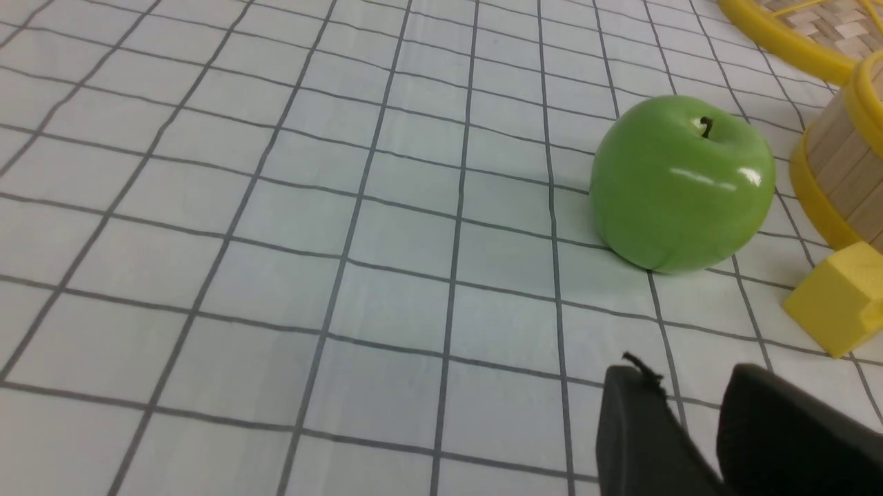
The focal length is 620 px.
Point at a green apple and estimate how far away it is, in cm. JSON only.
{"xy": [685, 166], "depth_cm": 26.0}
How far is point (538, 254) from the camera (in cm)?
29.6
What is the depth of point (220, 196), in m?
0.279
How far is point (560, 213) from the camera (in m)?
0.319
